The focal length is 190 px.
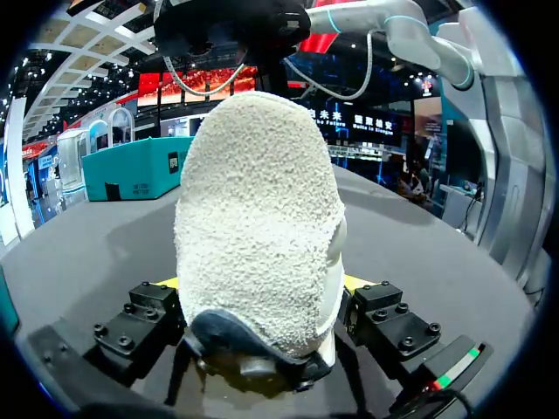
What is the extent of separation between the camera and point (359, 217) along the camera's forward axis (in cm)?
28.1

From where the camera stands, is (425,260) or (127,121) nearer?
(425,260)

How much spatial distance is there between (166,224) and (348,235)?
0.265 m

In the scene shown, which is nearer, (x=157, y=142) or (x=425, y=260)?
(x=425, y=260)

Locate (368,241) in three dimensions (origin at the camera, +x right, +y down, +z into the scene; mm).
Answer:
(121, 41, 212)

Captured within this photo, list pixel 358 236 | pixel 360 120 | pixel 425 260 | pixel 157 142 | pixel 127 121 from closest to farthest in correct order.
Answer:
pixel 425 260 → pixel 358 236 → pixel 157 142 → pixel 360 120 → pixel 127 121

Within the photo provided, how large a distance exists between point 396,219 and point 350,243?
0.463 ft

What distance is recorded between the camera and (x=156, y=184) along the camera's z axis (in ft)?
1.188

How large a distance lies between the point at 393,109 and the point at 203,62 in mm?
4658

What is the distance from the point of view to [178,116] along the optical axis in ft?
12.978

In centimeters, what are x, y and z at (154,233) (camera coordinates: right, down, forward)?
(-17.0, 3.5, 22.2)

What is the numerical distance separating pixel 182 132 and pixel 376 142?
4.348 metres

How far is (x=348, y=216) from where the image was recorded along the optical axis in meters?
0.289

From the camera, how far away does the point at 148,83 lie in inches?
132.97

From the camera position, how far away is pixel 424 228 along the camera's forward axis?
237 mm

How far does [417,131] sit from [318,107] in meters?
2.051

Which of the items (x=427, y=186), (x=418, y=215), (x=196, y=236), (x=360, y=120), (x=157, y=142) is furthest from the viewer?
(x=427, y=186)

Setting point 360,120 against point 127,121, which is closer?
point 360,120

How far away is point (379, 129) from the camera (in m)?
2.300

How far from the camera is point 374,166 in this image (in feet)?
8.179

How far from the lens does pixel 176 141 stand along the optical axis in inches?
17.38

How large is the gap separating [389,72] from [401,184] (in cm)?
202.0

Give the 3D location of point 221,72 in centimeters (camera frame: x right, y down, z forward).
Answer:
(-136.4, -358.9, 372.3)
